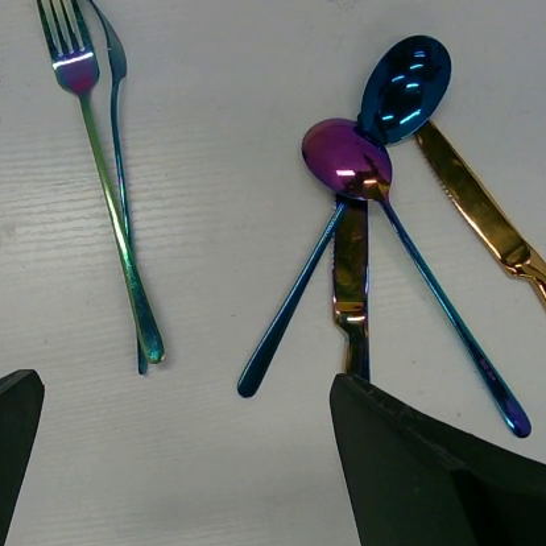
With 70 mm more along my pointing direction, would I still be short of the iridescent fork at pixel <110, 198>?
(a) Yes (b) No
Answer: a
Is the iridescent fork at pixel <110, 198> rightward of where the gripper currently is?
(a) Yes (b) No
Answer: b
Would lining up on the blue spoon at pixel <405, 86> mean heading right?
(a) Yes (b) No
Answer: a
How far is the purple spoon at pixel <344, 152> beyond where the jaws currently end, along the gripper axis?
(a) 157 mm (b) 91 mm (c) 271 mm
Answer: a
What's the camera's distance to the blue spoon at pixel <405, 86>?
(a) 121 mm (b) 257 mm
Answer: b
